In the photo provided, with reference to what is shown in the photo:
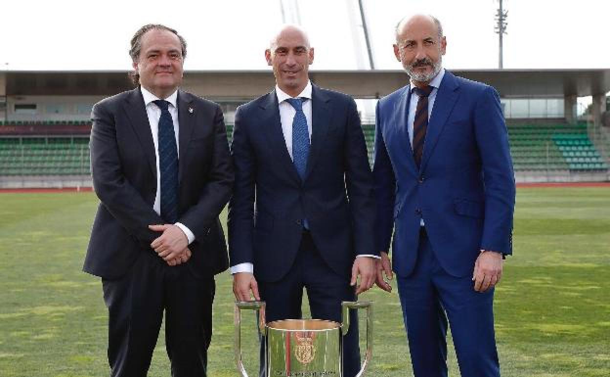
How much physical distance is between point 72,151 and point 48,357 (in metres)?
32.6

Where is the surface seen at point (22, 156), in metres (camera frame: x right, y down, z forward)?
(-12.19, -1.38, 34.91)

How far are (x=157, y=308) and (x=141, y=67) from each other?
0.88 meters

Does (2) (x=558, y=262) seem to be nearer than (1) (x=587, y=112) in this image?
Yes

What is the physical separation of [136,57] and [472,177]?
4.28 feet

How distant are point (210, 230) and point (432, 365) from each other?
38.4 inches

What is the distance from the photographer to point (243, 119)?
3127mm

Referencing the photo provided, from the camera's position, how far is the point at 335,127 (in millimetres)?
3066

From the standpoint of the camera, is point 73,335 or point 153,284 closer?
point 153,284

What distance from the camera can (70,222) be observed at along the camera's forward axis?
565 inches

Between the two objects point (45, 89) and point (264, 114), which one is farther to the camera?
point (45, 89)

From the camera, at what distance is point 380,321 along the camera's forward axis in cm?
562

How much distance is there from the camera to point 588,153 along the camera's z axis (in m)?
35.8

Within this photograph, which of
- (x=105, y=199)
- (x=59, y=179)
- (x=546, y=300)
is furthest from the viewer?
(x=59, y=179)

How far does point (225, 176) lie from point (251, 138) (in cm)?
20

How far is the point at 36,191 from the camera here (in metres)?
29.6

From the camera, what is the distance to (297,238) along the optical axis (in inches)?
120

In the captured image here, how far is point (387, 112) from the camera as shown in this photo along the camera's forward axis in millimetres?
3102

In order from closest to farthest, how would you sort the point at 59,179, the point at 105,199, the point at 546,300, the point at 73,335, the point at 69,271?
1. the point at 105,199
2. the point at 73,335
3. the point at 546,300
4. the point at 69,271
5. the point at 59,179

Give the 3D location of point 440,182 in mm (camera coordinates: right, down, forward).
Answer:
(490, -22, 2930)

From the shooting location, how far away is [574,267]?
8250 millimetres

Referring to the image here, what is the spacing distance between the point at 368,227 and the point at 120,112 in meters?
1.01

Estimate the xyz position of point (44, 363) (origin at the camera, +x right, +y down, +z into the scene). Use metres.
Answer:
(-1.44, 0.97, 4.47)
